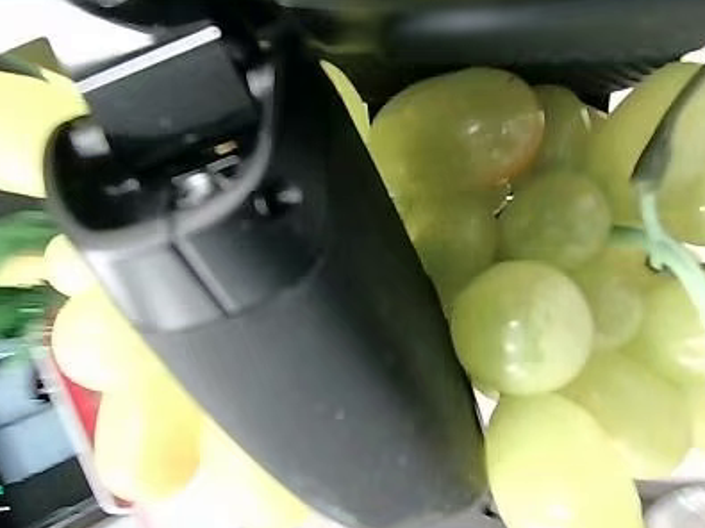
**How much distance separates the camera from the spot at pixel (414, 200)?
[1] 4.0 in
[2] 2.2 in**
[1] 4.0 in

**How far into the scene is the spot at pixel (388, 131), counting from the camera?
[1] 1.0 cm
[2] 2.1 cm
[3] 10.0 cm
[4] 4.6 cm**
[3] 10.0 cm

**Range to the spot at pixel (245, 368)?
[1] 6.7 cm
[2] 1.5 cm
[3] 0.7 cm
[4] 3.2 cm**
[1] 6.7 cm

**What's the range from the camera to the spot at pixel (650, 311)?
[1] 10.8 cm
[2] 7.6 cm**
[1] 10.8 cm

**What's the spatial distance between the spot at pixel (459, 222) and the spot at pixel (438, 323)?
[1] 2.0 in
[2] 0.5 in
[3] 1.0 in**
[3] 1.0 in

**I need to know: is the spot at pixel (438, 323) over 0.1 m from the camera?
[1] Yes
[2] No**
[2] No

